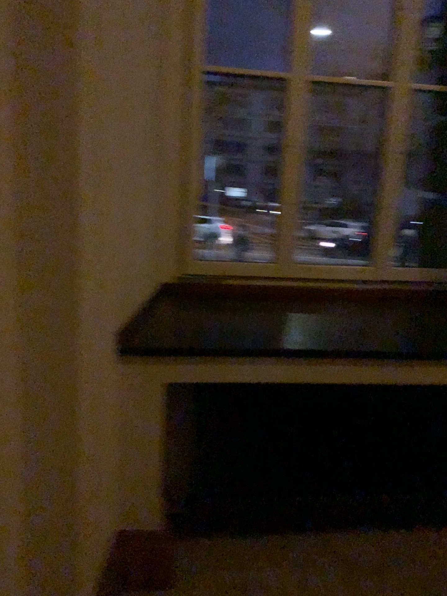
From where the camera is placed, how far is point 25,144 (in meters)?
1.09

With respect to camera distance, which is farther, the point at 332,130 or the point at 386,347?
the point at 332,130

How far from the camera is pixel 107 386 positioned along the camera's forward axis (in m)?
1.66

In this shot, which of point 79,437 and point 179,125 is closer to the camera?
point 79,437

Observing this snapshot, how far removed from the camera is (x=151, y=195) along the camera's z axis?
8.03 ft

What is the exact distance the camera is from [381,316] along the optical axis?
7.04 feet

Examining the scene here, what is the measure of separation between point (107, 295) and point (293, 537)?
132 centimetres

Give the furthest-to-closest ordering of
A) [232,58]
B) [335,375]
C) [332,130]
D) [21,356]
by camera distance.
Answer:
1. [332,130]
2. [232,58]
3. [335,375]
4. [21,356]

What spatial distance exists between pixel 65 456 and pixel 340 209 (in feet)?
6.46

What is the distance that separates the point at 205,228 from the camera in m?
2.64

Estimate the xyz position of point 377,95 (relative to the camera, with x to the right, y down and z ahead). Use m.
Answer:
(0.82, -1.04, 2.62)

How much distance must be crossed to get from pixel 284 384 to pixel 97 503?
30.9 inches

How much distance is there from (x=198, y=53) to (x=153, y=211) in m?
0.82

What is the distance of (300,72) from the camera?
8.39 feet

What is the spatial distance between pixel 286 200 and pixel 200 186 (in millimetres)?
467

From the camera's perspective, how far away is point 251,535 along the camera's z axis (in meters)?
2.10

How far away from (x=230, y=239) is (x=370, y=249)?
0.80m

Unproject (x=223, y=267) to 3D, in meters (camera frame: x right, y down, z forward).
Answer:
(0.00, -0.13, 2.68)

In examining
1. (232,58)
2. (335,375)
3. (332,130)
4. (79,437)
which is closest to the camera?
(79,437)

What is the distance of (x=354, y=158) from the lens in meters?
2.69

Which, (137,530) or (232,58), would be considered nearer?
(137,530)

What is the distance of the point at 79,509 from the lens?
1467 millimetres

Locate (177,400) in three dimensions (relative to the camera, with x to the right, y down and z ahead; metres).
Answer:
(-0.18, 0.44, 1.99)
